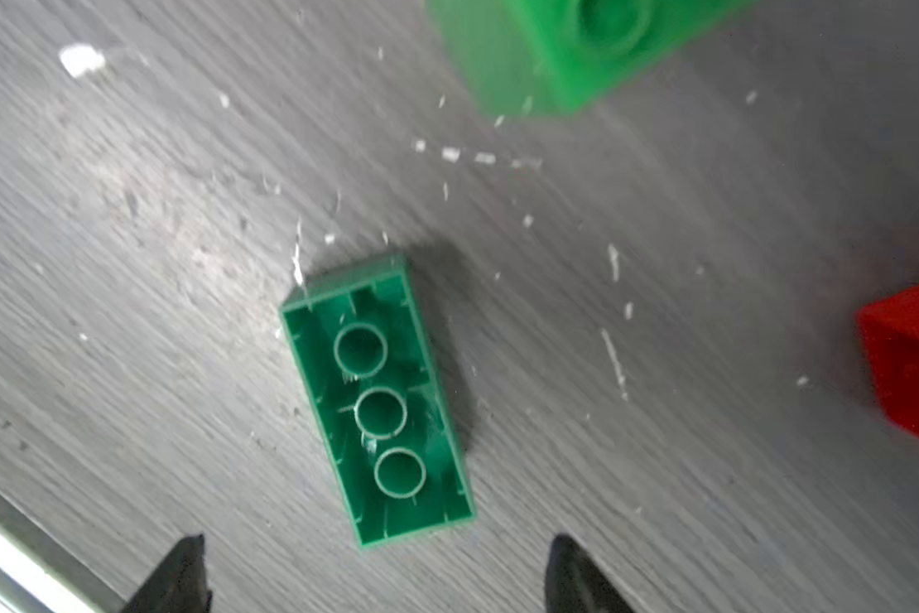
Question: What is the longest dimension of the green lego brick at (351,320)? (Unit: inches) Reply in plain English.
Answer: 2.6 in.

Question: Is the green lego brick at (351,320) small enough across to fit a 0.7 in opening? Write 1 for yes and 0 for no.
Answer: 0

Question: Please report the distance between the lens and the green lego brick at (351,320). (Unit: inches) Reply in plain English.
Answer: That's 5.3 in.

